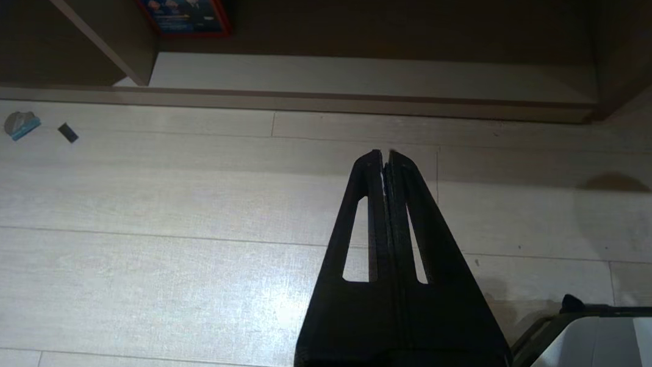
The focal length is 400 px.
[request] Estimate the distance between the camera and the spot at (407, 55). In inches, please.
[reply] 26.9
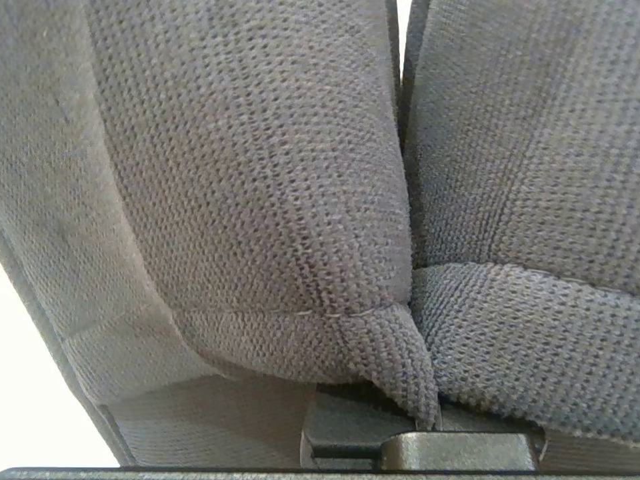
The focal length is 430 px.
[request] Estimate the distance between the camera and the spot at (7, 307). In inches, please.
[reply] 35.7
